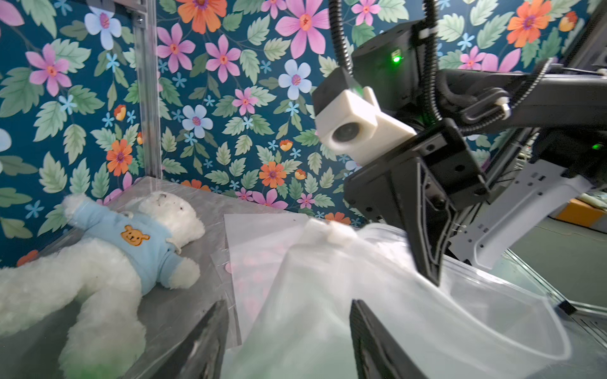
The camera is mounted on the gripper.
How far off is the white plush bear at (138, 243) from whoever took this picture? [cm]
33.0 centimetres

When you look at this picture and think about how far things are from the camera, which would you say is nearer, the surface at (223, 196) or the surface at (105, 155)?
The surface at (105, 155)

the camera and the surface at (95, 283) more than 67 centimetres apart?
No

